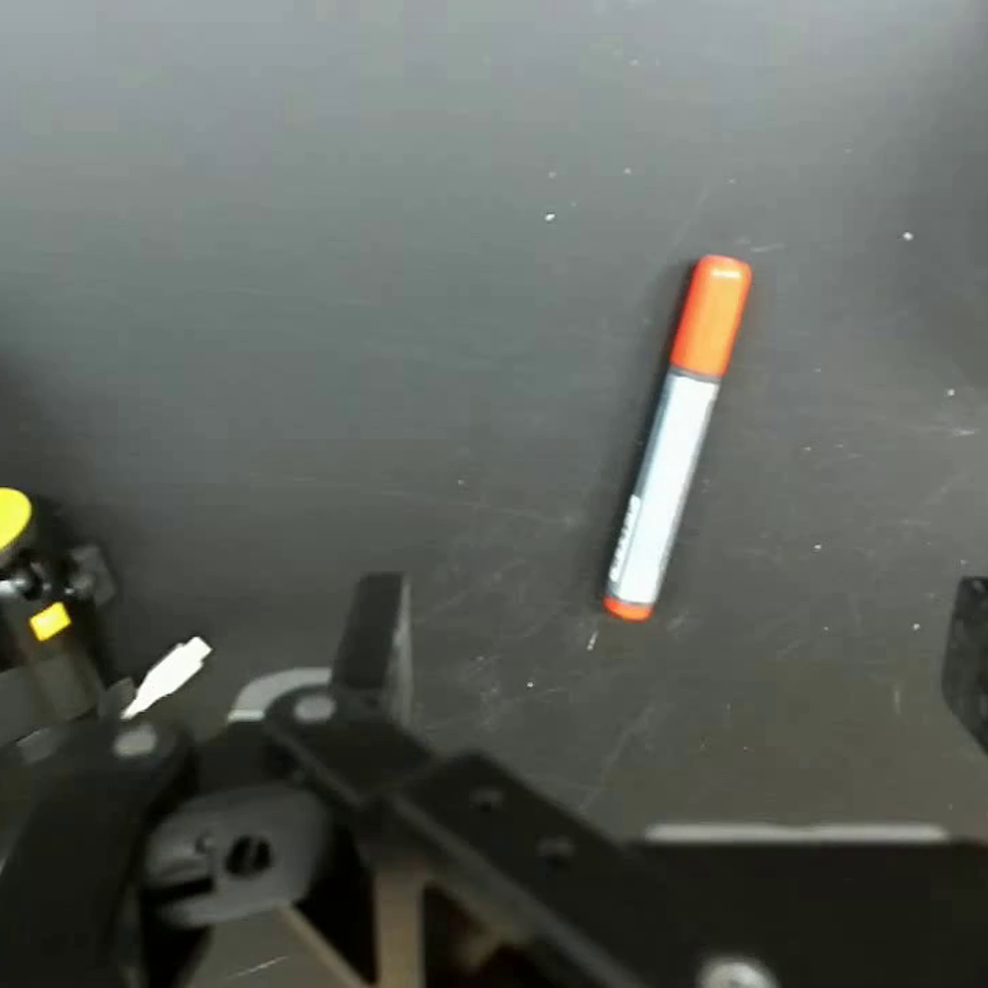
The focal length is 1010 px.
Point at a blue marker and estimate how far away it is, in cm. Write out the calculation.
Position in the image: (674, 448)
Edge pixels: (622, 619), (727, 257)
Span in the image = sqrt((727 - 622)^2 + (619 - 257)^2) = 377 px
Physical span: about 13.2 cm
Distance from the camera = focal length * physical span / span in the image = 1010 * 13.2 / 377 = 35.4 cm
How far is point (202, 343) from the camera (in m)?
0.34
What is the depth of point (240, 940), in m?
0.43
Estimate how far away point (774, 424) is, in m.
0.36
